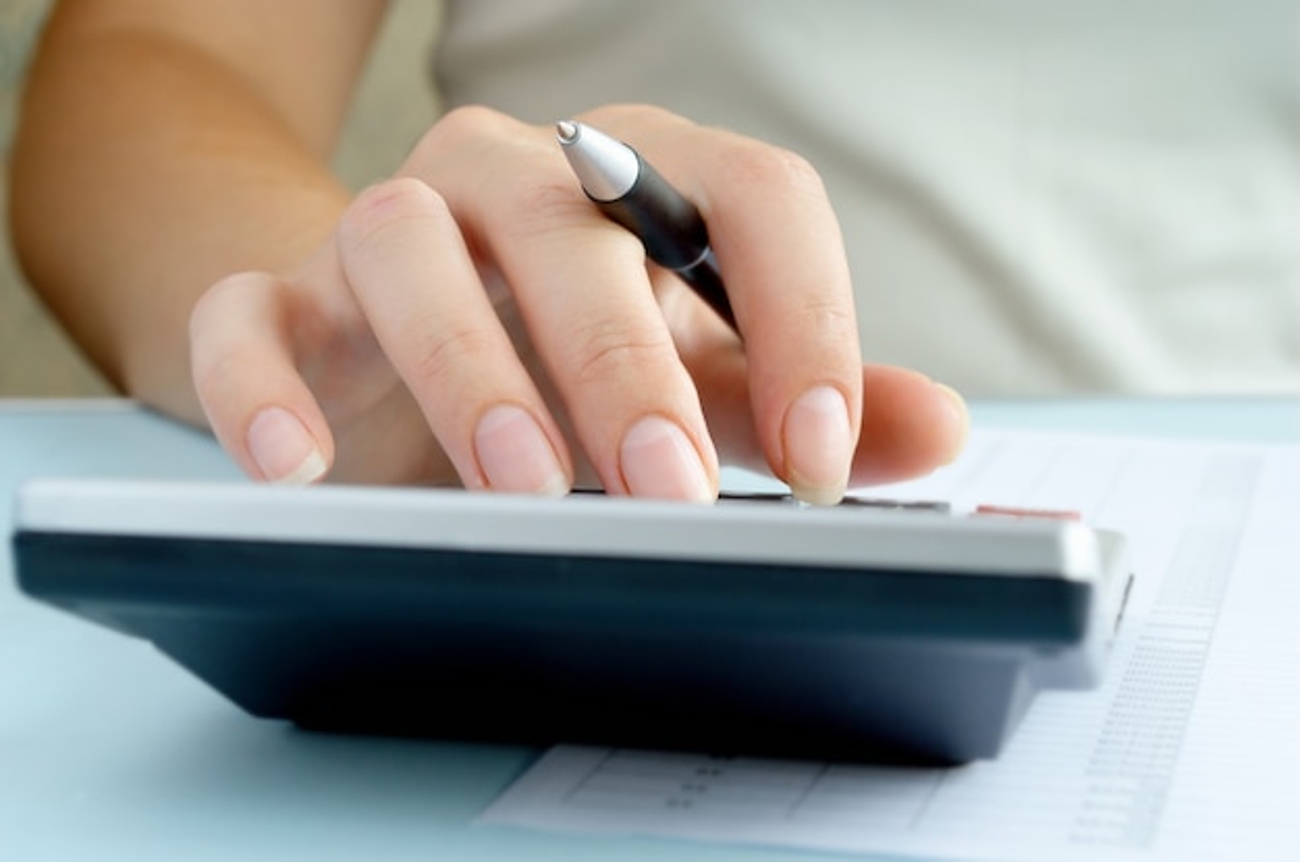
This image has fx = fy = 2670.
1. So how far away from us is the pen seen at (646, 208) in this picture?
It's roughly 37.8 cm from the lens.
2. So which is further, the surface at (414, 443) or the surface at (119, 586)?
The surface at (414, 443), by depth.
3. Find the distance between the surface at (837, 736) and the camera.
Looks like 31.9 cm.
